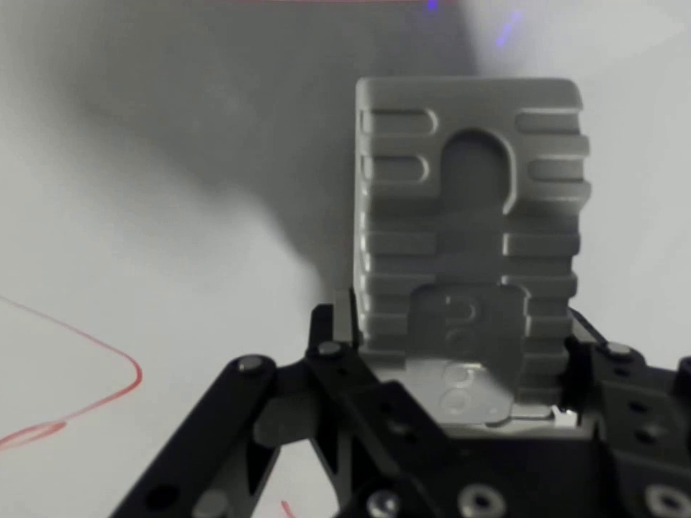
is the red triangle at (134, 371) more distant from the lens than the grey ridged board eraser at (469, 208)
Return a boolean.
true

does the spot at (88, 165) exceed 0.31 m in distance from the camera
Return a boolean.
false

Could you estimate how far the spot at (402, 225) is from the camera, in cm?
The depth is 13.2 cm.

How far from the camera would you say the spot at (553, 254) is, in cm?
Estimated at 13.0 cm.

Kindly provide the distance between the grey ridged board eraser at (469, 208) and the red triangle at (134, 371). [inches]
They're about 6.1 in apart.

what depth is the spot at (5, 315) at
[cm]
The depth is 20.7 cm.

